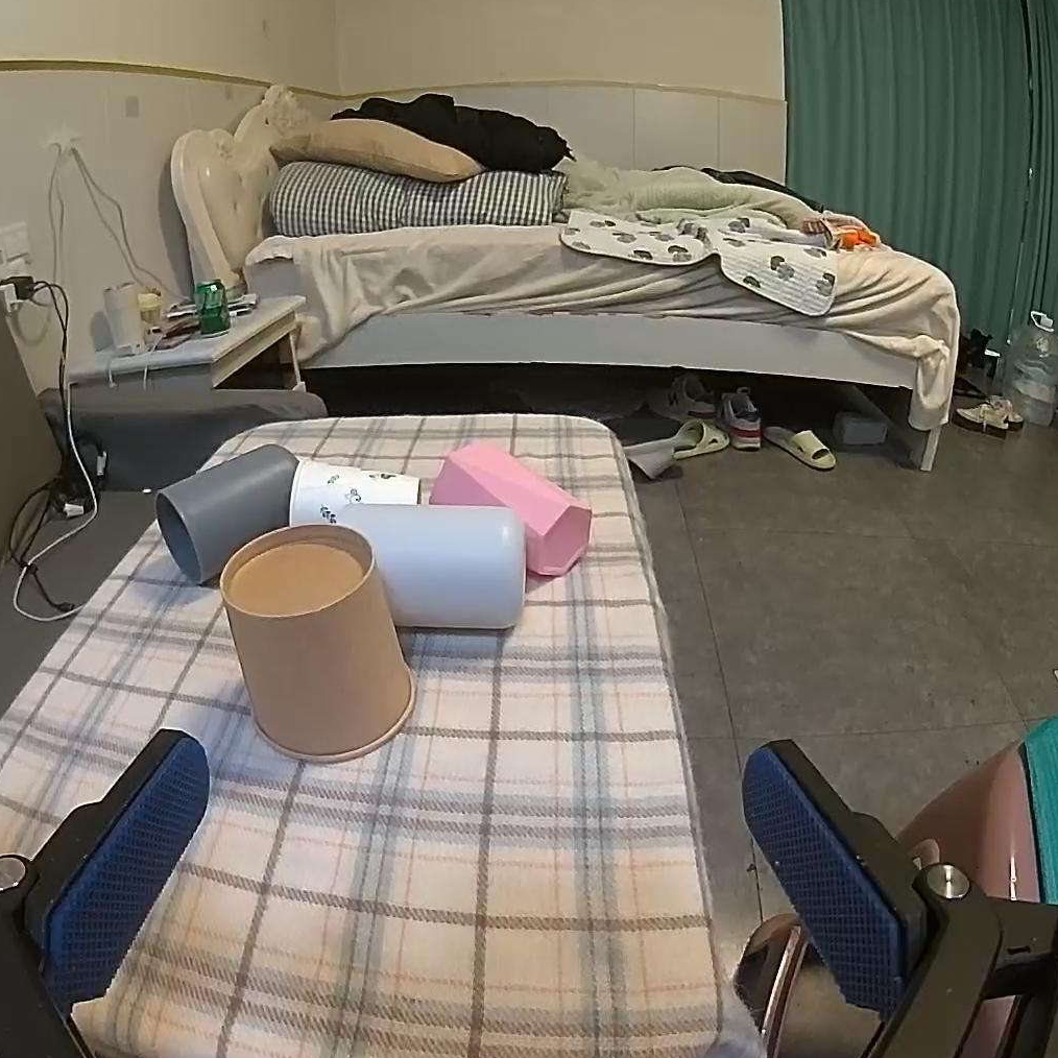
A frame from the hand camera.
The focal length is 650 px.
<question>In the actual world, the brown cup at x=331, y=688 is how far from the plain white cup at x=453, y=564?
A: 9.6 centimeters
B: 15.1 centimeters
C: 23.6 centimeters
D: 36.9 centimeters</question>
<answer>A</answer>
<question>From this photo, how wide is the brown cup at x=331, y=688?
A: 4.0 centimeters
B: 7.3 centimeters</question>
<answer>B</answer>
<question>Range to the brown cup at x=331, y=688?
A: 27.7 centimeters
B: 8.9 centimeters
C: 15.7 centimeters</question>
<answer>A</answer>
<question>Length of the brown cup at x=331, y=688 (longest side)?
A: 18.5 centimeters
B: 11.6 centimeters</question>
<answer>B</answer>
